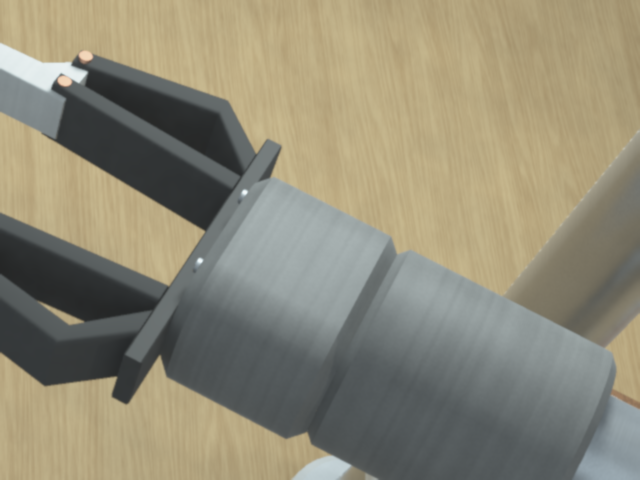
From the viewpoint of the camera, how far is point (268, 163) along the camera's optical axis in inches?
21.44

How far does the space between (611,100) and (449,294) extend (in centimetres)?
68.7

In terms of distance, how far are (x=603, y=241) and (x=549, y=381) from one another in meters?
0.121

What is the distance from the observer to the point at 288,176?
3.299 ft

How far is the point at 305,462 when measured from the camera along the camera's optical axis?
0.912 meters

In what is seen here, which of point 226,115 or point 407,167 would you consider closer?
point 226,115

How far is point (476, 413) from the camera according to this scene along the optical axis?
483 mm

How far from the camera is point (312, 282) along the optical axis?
498 millimetres

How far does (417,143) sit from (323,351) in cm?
58.7

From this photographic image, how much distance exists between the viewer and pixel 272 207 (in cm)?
51.3

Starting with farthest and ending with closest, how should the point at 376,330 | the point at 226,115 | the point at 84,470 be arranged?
the point at 84,470, the point at 226,115, the point at 376,330

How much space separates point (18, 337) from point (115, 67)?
0.371ft

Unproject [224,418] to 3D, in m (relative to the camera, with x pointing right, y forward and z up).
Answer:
(-0.053, 0.905, -0.099)

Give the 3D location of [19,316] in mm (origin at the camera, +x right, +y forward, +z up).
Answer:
(-88, 478, -22)

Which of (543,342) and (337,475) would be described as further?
(337,475)

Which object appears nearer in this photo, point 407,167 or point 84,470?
point 84,470

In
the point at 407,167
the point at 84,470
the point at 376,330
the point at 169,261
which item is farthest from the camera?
the point at 407,167

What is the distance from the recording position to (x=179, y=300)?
1.632ft

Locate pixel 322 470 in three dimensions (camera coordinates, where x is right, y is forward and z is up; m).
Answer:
(0.001, 0.873, -0.123)

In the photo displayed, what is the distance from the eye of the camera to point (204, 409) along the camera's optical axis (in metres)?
0.903

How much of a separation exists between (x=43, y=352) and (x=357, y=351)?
0.303 feet

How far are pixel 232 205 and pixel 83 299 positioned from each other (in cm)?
5.9

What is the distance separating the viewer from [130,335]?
1.590 ft
